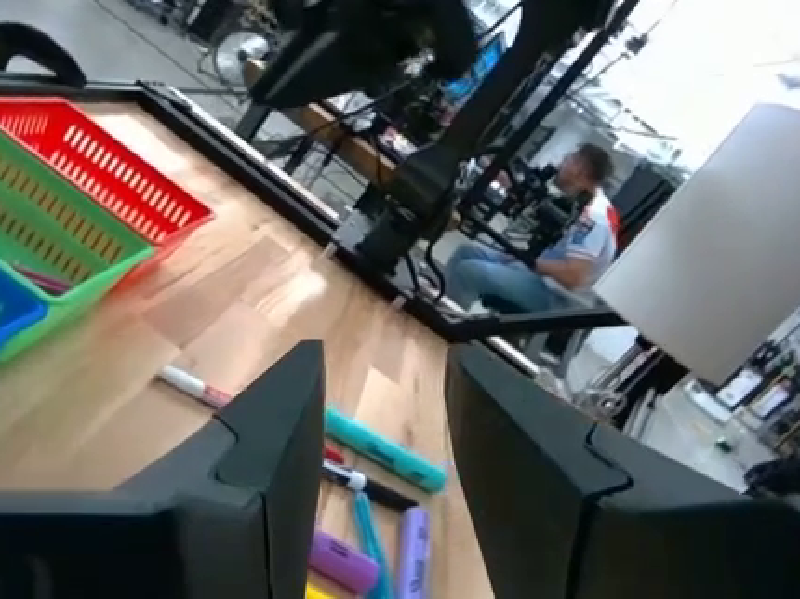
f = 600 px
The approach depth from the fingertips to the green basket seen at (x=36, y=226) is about 26.5 cm.
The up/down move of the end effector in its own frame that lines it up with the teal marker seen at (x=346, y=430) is 20.4 cm down.
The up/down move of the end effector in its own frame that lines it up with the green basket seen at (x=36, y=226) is 4.7 cm down.
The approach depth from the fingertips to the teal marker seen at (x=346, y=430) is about 27.5 cm.
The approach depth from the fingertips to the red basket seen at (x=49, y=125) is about 37.8 cm.
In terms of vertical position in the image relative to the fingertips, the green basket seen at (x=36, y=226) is further up.
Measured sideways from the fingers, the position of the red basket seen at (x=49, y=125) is 23.8 cm to the left.
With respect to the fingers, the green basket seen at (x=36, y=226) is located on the left.
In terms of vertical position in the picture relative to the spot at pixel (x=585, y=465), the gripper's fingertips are further up.
